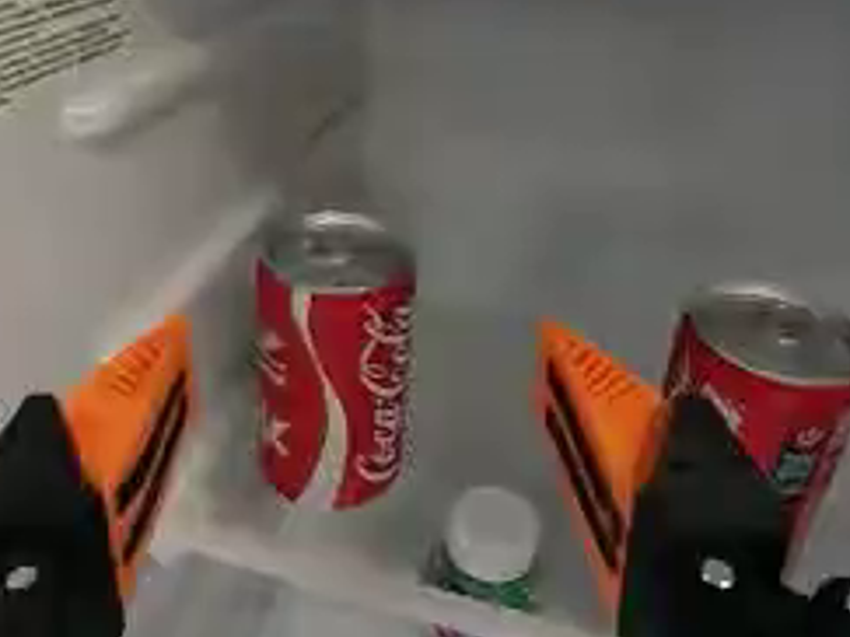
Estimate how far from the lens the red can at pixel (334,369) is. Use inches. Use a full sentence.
The depth of the red can at pixel (334,369) is 11.4 inches.
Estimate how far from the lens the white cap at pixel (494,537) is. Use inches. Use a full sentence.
The depth of the white cap at pixel (494,537) is 14.0 inches.
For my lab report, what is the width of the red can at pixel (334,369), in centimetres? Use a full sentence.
Edge to edge, the red can at pixel (334,369) spans 5.6 centimetres.
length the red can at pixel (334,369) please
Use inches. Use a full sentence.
In the real world, the longest dimension of the red can at pixel (334,369) is about 4.4 inches.
